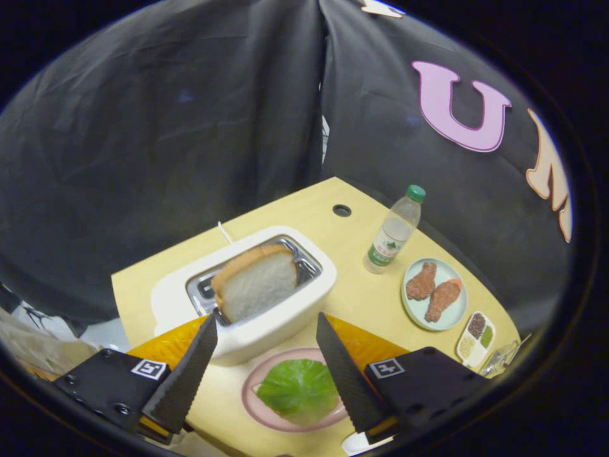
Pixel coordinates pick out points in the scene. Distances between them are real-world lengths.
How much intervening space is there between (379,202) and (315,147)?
342mm

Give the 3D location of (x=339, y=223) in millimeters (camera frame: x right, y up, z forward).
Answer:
(94, 15, 550)

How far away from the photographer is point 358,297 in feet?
1.288

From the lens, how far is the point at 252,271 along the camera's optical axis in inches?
6.78

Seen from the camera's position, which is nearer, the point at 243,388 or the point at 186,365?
the point at 186,365

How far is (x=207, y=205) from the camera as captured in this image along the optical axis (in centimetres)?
63.9

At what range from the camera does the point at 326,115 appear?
67.3 cm

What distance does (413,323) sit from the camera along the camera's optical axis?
1.145 feet

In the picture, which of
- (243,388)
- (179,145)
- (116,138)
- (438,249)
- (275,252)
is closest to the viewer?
(275,252)

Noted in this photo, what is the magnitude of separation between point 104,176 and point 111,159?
0.196 ft

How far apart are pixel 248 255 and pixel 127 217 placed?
571 mm

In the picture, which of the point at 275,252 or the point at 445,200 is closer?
the point at 275,252

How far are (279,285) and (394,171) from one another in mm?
613

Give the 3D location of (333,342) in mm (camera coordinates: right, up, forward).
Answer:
(20, -75, 103)

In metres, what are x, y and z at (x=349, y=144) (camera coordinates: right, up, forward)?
(0.171, 0.348, 0.689)

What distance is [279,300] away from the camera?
0.198m

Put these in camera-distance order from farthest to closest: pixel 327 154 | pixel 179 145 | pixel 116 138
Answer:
1. pixel 327 154
2. pixel 179 145
3. pixel 116 138

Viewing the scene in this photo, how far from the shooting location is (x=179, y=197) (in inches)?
21.71

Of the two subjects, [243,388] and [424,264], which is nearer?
[243,388]

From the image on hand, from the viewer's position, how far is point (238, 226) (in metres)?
0.499

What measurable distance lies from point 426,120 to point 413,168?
0.624 ft

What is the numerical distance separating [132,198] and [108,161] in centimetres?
15.9

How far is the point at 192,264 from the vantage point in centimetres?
21.2
